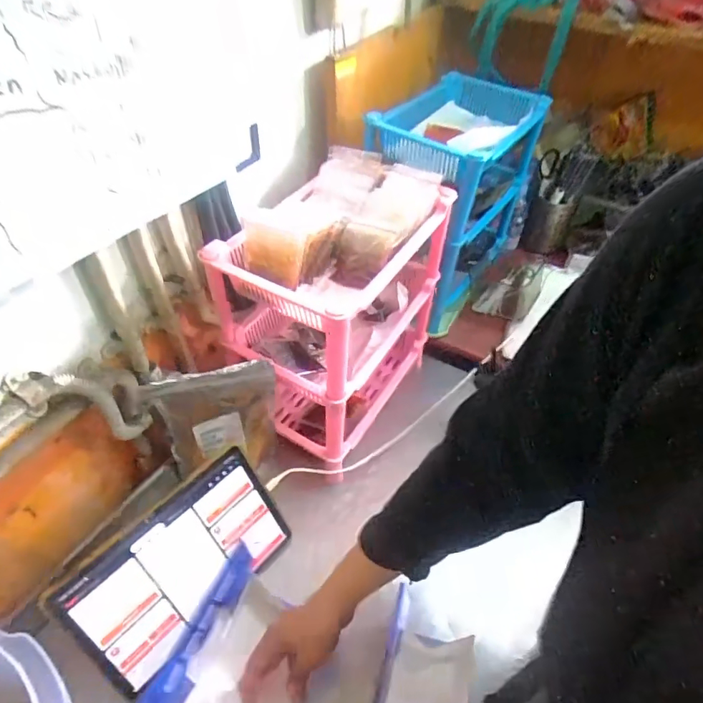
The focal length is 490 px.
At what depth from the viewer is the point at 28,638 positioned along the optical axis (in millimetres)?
389

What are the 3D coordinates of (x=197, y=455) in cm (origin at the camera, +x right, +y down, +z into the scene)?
(-21.0, 14.2, 66.6)

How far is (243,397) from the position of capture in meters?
0.63

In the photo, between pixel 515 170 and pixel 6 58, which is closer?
pixel 6 58

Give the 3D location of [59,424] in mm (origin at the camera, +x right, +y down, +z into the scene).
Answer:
(-318, 80, 532)

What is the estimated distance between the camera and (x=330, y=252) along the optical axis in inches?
23.90

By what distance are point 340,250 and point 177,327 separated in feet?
0.75

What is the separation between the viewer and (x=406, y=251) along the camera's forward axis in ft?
1.91

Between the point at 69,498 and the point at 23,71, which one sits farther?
the point at 69,498

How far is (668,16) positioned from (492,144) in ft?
1.17

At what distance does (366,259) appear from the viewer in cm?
59.1

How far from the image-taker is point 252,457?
0.72 m

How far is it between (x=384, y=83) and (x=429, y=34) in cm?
13.7

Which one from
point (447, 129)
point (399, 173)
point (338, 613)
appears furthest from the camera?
point (447, 129)

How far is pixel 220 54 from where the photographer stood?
1.924 feet

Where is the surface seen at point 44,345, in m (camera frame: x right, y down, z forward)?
(-0.330, -0.007, 0.523)

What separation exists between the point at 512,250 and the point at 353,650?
782 mm

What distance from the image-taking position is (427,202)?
63.1cm

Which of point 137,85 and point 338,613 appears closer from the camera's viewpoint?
point 338,613

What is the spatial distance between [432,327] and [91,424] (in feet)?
1.86

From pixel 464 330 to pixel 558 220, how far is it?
1.065 feet

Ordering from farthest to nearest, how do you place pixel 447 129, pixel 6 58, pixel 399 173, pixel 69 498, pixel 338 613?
pixel 447 129, pixel 399 173, pixel 69 498, pixel 338 613, pixel 6 58

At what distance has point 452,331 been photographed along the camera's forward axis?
0.89 metres
